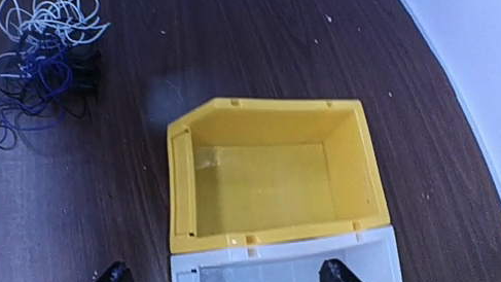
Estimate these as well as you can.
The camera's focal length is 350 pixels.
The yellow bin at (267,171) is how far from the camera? Roughly 347 mm.
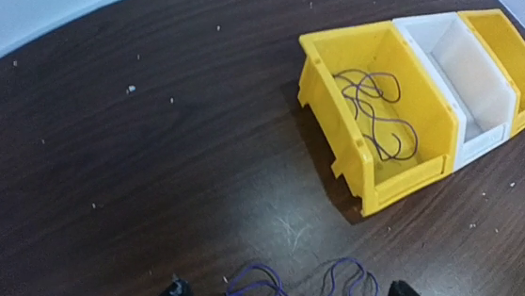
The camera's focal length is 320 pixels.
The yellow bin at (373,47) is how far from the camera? Roughly 355 mm.
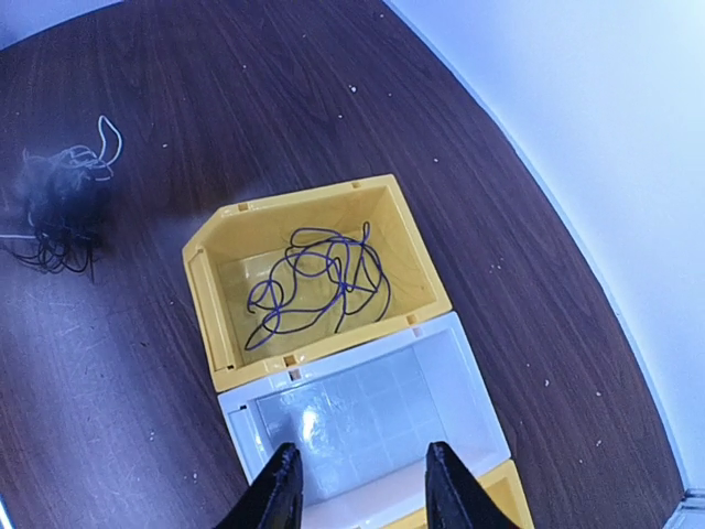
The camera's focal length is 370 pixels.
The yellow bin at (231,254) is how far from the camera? Roughly 299 mm.
